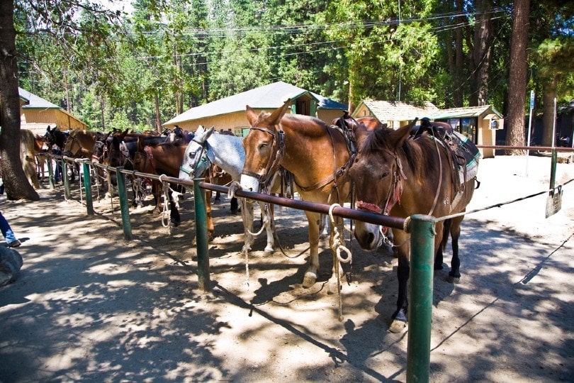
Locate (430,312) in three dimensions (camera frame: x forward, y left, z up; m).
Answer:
(1.72, -0.70, -0.59)

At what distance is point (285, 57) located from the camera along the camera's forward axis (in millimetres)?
39594

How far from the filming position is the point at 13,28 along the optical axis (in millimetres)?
9508

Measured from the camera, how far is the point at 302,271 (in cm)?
483

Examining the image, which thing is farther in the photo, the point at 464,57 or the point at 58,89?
the point at 464,57

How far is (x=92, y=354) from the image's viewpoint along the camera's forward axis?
2.90 meters

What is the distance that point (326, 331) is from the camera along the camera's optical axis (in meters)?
3.26

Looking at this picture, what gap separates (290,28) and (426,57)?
1941 cm

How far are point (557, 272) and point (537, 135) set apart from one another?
3004 cm

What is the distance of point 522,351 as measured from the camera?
9.55 ft

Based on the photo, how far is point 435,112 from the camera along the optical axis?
21422mm

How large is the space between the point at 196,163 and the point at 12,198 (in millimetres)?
7591

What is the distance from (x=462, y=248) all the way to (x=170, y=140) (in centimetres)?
603

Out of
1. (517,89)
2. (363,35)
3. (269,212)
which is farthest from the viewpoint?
(363,35)

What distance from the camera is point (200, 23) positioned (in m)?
47.6

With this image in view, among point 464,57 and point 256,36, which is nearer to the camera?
point 464,57

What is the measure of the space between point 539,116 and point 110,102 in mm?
30206

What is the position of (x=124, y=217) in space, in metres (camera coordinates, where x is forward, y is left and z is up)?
(6.02, 2.77, -0.44)

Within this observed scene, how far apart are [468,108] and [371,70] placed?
7071 millimetres

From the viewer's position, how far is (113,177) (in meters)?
9.85

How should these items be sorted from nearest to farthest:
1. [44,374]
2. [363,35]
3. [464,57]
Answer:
[44,374] → [363,35] → [464,57]

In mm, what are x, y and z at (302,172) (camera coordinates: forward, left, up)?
(3977, -179, 211)

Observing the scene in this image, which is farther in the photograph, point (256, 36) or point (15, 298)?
point (256, 36)
